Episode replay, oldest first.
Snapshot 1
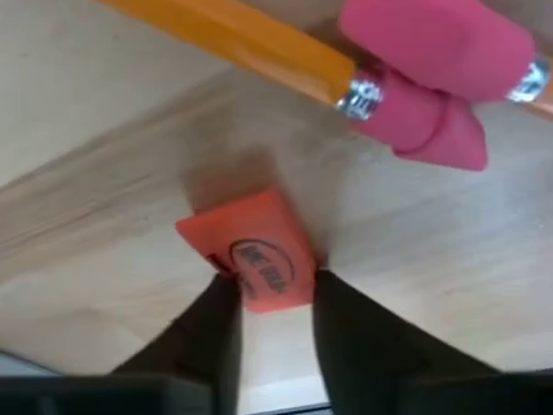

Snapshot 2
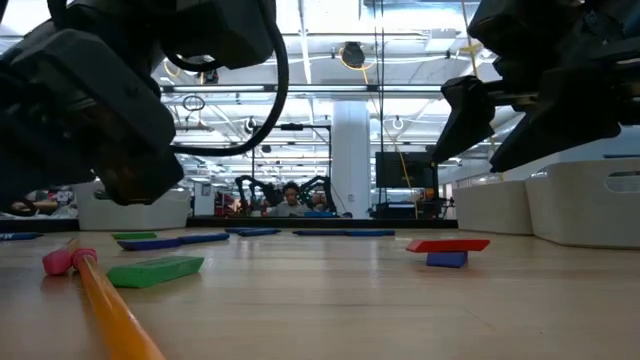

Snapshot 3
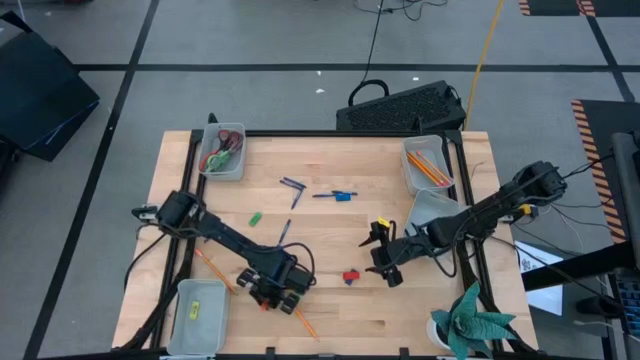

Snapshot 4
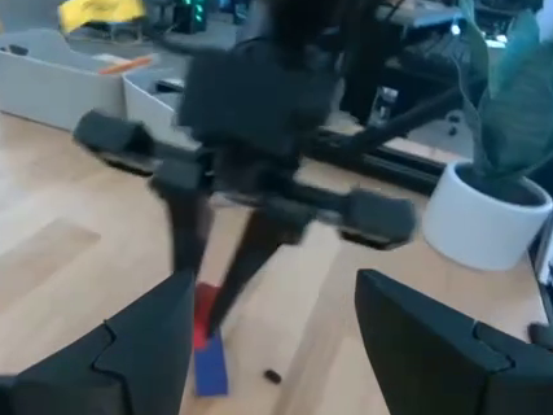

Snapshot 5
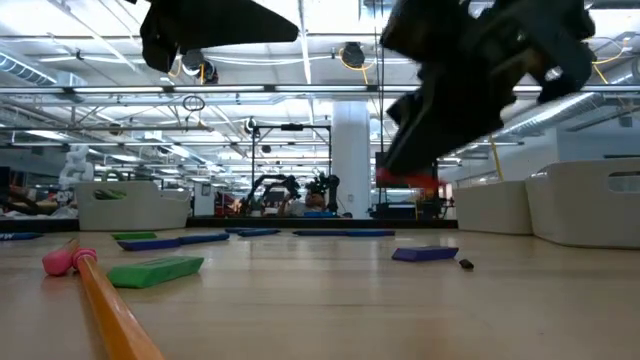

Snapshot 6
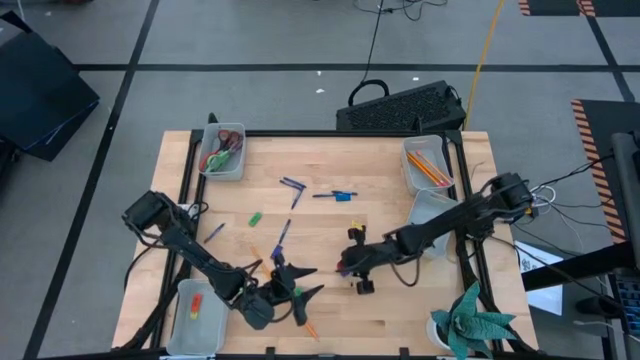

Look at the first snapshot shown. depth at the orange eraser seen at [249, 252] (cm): 9
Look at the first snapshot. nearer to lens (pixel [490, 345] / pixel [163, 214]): pixel [163, 214]
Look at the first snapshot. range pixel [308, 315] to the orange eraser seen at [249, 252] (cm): 4
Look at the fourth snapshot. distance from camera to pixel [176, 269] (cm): 22
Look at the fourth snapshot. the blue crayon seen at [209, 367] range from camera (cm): 26
